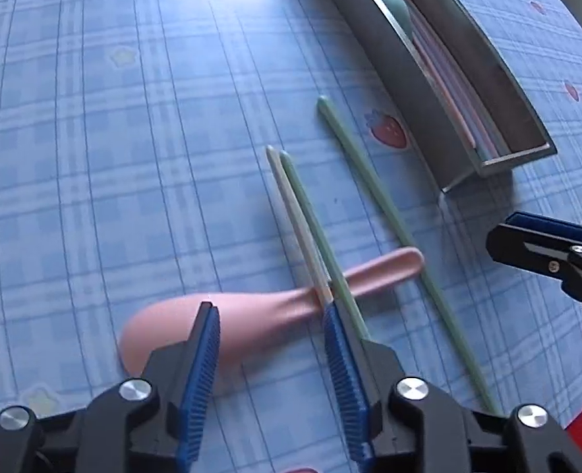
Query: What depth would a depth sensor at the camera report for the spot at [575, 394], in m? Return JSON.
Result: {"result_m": 0.228}
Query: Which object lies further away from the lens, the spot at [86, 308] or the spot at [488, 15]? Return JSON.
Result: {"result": "spot at [488, 15]"}
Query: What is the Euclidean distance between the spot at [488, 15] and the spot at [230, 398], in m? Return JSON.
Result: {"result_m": 0.433}
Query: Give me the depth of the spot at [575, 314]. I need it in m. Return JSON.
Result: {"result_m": 0.250}
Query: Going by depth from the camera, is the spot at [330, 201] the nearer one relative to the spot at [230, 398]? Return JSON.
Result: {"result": false}
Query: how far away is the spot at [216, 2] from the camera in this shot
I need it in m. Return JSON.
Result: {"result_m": 0.245}
